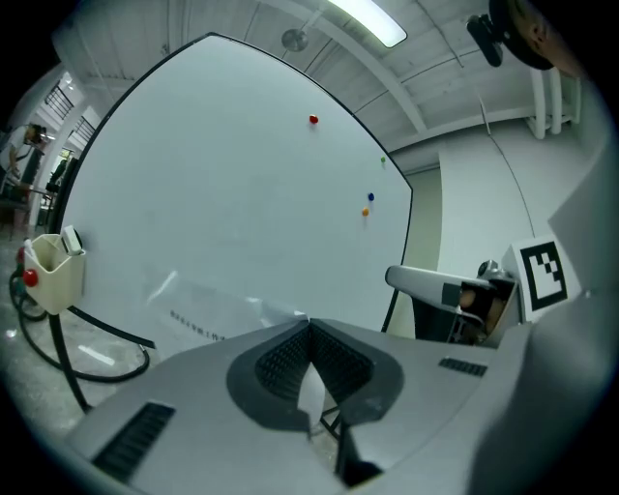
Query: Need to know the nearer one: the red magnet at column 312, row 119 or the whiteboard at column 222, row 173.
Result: The whiteboard.
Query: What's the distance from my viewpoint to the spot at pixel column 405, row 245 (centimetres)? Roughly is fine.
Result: Roughly 75 cm.
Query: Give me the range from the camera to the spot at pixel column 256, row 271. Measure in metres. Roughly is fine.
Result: Roughly 0.32 m.
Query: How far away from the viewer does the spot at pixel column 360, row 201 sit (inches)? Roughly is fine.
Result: Roughly 20 in.
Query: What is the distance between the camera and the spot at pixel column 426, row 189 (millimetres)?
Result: Roughly 1508 mm.
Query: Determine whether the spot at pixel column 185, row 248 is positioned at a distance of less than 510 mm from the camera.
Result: Yes.
